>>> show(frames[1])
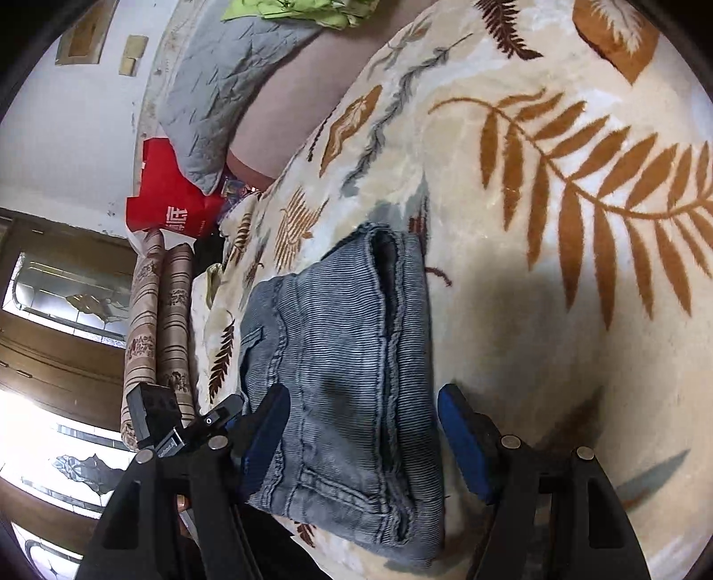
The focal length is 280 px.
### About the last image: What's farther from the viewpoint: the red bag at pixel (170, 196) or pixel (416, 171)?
the red bag at pixel (170, 196)

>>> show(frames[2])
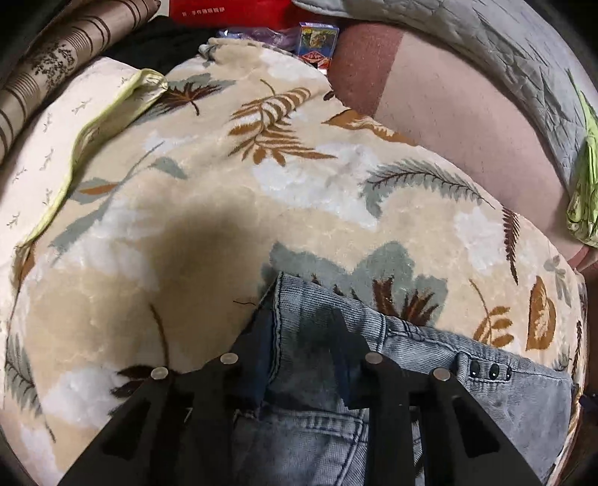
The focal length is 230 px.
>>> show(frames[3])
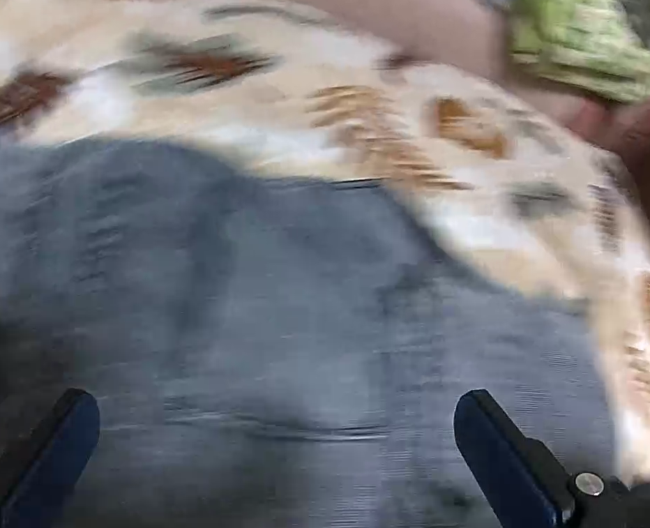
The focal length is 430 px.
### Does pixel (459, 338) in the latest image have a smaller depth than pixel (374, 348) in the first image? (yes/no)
no

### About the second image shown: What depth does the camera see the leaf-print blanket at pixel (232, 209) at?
15.9 cm

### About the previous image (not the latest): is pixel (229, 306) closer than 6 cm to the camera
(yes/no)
no

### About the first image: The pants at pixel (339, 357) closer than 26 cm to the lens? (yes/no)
yes

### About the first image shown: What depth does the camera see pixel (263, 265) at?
44.4 cm

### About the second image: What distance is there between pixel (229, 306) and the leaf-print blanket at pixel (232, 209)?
7.0 cm

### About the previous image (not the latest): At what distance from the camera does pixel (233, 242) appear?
14.9 cm

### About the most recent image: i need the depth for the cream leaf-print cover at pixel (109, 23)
32.9 cm

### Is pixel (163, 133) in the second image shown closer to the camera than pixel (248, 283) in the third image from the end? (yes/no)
yes

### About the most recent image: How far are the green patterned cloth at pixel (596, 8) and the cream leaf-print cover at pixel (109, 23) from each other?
68.2 cm

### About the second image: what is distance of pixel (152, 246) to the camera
11.4 cm

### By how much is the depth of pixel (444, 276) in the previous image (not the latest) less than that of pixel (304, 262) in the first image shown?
13.5 cm

